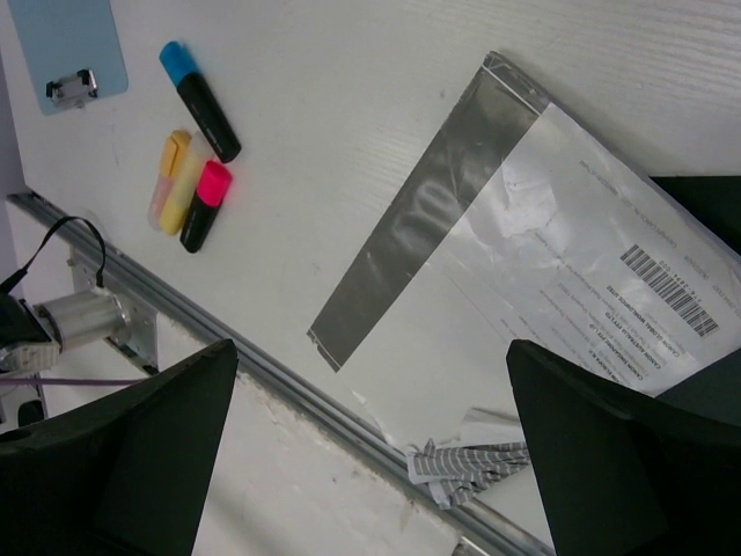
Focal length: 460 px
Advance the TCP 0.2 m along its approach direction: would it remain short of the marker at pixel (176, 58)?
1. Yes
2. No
1

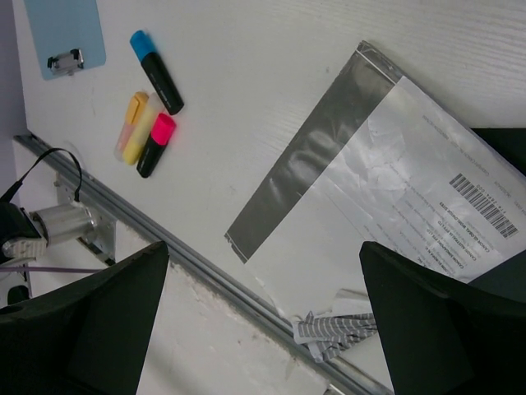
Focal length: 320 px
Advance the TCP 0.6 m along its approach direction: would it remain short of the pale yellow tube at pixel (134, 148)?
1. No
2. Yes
1

